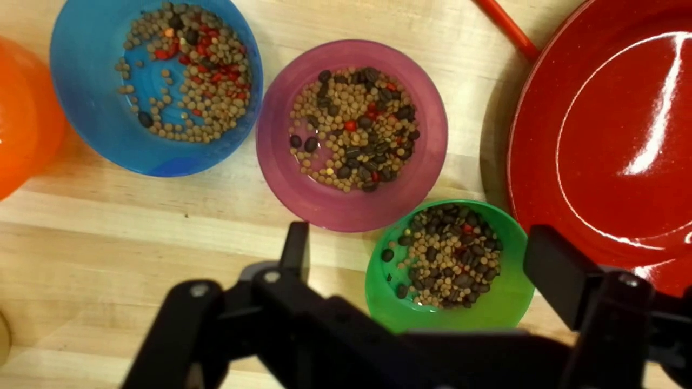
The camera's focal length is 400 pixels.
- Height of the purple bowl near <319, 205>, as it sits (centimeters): 4
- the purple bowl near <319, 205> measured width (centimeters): 12
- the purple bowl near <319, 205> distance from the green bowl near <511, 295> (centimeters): 16
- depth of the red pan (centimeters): 30
